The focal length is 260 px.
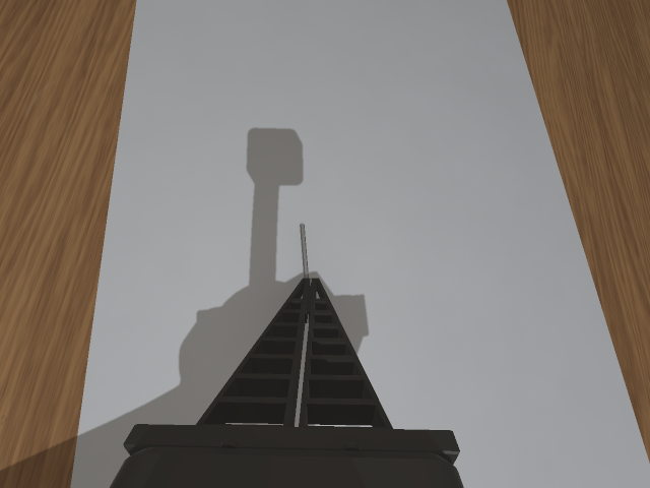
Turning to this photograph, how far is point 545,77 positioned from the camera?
0.845ft

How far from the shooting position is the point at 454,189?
20.0 centimetres

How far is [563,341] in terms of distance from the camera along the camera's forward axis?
0.613ft

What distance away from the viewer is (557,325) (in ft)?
0.620

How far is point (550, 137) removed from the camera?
23.8 cm

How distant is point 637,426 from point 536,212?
16.2 cm

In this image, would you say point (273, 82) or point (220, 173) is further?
point (273, 82)

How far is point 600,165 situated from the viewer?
24.2 centimetres

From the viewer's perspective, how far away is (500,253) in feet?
0.638

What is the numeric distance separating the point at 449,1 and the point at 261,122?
0.238 meters

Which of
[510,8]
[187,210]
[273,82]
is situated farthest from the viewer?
[510,8]

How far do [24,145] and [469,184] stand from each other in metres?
0.289

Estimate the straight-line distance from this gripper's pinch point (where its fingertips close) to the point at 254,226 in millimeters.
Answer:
50

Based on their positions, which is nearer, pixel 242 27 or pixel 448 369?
pixel 448 369

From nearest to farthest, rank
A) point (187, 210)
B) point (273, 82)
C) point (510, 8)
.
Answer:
point (187, 210)
point (273, 82)
point (510, 8)

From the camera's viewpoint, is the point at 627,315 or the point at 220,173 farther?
the point at 627,315

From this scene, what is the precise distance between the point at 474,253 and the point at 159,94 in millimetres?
242

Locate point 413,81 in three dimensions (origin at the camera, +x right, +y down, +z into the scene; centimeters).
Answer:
(7.5, -13.6, 21.9)

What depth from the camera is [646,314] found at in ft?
0.686

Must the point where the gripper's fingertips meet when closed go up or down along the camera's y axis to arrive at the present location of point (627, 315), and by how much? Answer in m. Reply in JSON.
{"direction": "down", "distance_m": 0.033}

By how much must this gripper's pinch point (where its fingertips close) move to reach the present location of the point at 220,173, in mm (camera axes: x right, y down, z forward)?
(-58, -68, 11)

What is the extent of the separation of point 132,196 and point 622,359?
354 mm

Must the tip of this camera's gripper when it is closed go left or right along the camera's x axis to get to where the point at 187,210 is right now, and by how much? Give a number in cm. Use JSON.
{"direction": "left", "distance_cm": 7.4}

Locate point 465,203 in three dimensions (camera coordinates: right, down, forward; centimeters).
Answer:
(10.7, -3.1, 19.9)

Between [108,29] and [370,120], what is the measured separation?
0.188m

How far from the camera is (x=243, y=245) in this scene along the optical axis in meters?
0.158

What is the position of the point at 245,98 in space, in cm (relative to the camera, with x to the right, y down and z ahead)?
(-5.6, -10.2, 18.3)
